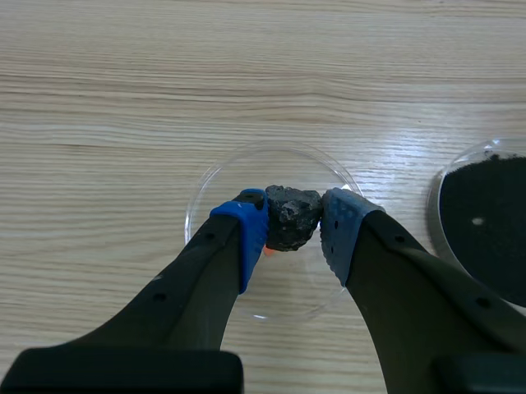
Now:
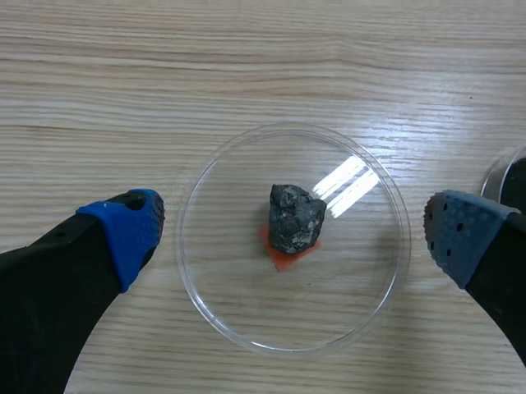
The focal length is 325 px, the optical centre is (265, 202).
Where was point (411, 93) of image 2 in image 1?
[372, 118]
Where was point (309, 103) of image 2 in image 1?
[291, 126]
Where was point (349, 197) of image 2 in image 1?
hidden
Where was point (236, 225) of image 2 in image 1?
hidden
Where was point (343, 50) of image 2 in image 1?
[318, 86]
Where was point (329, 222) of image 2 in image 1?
hidden
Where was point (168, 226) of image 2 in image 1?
[179, 222]
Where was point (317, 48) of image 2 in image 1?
[298, 84]
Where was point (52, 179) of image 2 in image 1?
[86, 185]
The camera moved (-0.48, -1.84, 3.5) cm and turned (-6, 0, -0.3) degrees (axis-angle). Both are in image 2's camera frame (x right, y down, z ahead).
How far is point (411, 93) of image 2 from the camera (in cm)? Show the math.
Match in image 1: (372, 118)
Lens distortion: small
With the camera's turn undone = (372, 118) rotated by (6, 0, 0.3) degrees = (376, 81)
Shift in x = 376 - 411 = -35 px
Pixels from centre = 376 - 265 = 111 px
Depth = (focal length × move right - pixels from centre × move ahead) / shift = (325 × (-0.48) - 111 × 3.5) / (-35) = (-156 - 388.5) / (-35) = -544.5 / (-35) = 15.6 cm
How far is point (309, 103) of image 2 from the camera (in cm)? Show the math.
Match in image 1: (291, 126)
Lens distortion: small
With the camera's turn undone = (291, 126) rotated by (6, 0, 0.3) degrees = (292, 89)
Shift in x = 292 - 309 = -17 px
Pixels from centre = 292 - 265 = 27 px
Depth = (focal length × move right - pixels from centre × move ahead) / shift = (325 × (-0.48) - 27 × 3.5) / (-17) = (-156 - 94.5) / (-17) = -250.5 / (-17) = 14.7 cm
